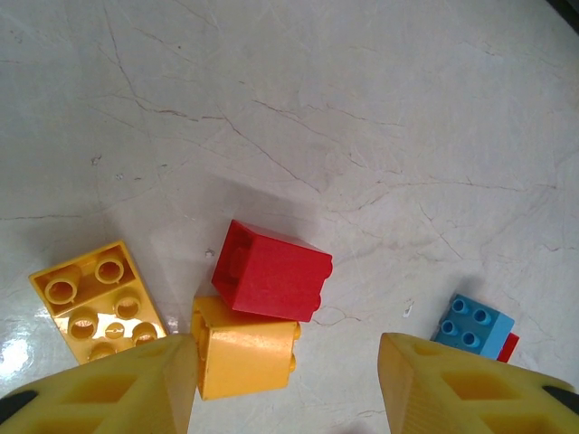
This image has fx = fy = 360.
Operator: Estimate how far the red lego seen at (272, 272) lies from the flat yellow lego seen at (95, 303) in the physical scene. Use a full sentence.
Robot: The estimated distance from the red lego seen at (272, 272) to the flat yellow lego seen at (95, 303) is 0.066 m.
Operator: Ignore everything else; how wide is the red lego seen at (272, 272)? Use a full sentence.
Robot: A grasp on the red lego seen at (272, 272) requires a jaw opening of about 0.032 m.
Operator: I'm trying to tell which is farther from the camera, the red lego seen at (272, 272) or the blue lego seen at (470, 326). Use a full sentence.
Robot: Between the red lego seen at (272, 272) and the blue lego seen at (470, 326), the one lying at greater depth is the blue lego.
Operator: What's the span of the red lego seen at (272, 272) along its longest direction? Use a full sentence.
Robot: The length of the red lego seen at (272, 272) is about 0.049 m.
